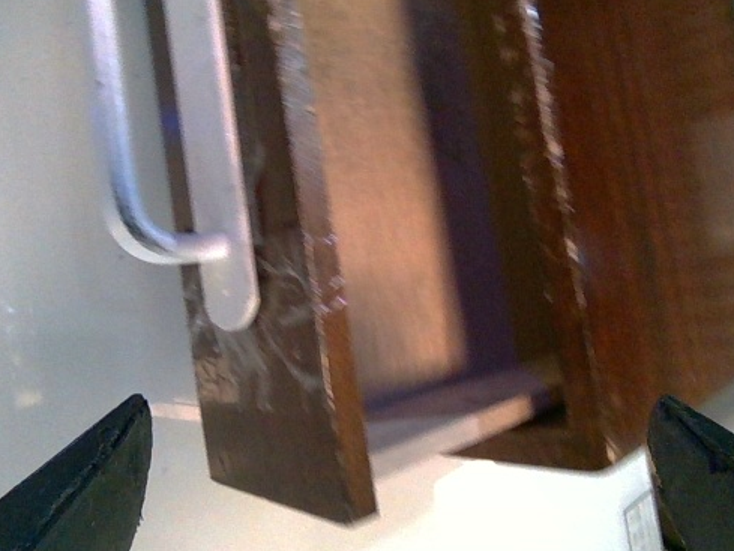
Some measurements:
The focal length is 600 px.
**Question:** What's the z-distance of the point at [578, 129] from the camera? Report lengths in centimetres. Leave out the unit.
**Answer:** 20.9

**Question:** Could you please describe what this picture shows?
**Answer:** A slightly blurry, tilted close-up shows a worn brown wooden cabinet or drawer standing open, with a metal handle on its front and dark gripper fingers at the lower corners.

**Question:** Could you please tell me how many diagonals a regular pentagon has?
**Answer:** Five diagonals

**Question:** How far is the point at [351, 125] beyond the point at [236, 233] as seen from the camera? Report lengths in centimetres. Leave out the unit.
**Answer:** 9.2

**Question:** Can you tell if the handle at [188, 111] is more than 11cm away from the camera? (yes/no)
**Answer:** Yes.

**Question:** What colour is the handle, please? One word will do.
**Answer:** Silver

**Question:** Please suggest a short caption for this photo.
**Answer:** Open wooden compartment with metal handle

